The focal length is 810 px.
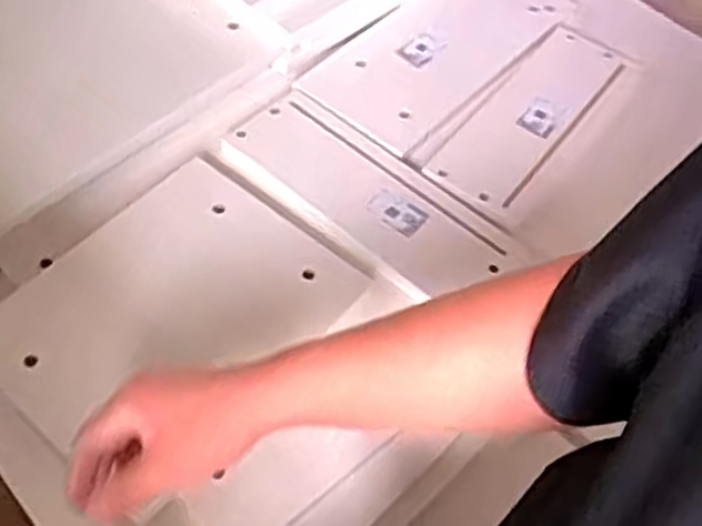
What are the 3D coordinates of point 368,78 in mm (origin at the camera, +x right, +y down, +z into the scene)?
(19, -209, 919)

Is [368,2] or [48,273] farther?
[368,2]

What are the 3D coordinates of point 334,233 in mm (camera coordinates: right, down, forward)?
(-16, -28, 781)

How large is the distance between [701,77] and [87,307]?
75.7 centimetres

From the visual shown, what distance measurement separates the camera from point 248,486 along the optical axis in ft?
2.03

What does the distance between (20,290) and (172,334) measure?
150mm

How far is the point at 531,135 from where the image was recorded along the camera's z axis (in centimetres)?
88.8

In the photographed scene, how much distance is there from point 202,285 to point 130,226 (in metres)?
0.10

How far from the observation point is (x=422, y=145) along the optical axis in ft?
2.79

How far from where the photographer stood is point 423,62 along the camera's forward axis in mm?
959

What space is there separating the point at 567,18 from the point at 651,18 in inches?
3.92

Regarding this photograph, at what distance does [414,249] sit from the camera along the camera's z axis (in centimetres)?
76.7

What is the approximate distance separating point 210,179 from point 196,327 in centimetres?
17.2

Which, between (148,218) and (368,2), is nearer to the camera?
(148,218)

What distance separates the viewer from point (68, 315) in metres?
0.70

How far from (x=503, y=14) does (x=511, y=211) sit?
328mm

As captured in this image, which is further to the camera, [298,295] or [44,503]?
[298,295]

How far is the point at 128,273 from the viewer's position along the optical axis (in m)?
0.73

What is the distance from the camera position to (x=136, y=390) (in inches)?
20.75

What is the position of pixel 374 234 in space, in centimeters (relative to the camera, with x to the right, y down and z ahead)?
(2.3, -2.7, 78.0)

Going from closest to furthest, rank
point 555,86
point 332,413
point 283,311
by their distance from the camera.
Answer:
1. point 332,413
2. point 283,311
3. point 555,86

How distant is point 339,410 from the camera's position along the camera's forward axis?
519 millimetres

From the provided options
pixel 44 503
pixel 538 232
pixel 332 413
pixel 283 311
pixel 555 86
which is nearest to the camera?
pixel 332 413
